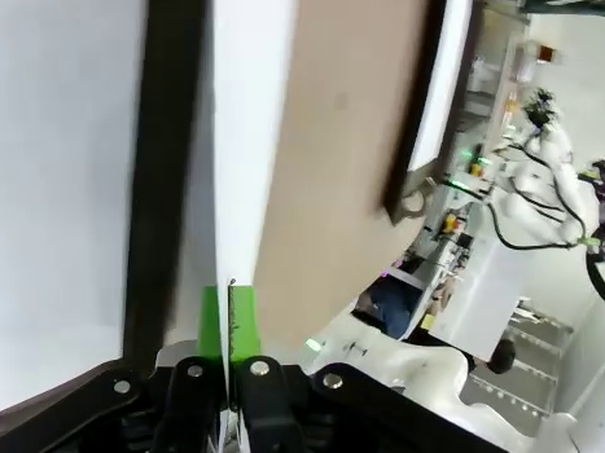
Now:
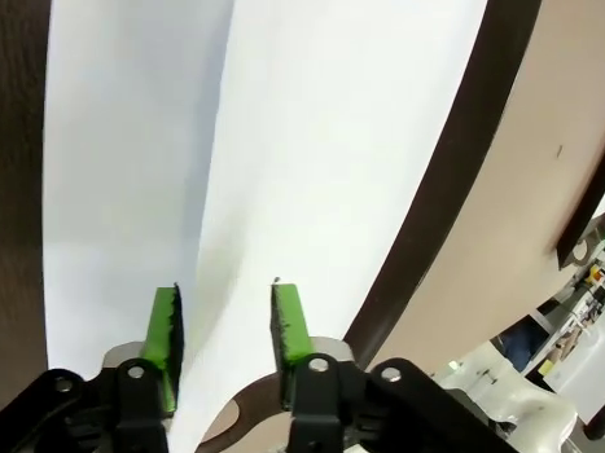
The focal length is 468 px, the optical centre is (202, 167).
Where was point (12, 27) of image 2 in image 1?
out of view
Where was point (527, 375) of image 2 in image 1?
[412, 334]
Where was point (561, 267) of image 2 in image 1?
[394, 223]
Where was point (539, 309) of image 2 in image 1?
[404, 269]
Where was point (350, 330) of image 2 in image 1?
[125, 343]
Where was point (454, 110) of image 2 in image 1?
[150, 67]
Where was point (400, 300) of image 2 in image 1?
[163, 298]
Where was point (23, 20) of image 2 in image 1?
out of view
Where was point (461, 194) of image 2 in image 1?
[186, 162]
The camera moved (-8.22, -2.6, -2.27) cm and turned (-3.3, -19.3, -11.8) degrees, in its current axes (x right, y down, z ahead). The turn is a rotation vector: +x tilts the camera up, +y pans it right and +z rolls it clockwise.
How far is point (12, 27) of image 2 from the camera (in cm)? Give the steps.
In image 1: out of view, so can't triangulate
Estimated depth ≈ 12.9 cm
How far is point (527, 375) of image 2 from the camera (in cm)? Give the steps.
In image 1: (412, 334)
Lens distortion: too large to triangulate
Estimated depth ≈ 185.5 cm
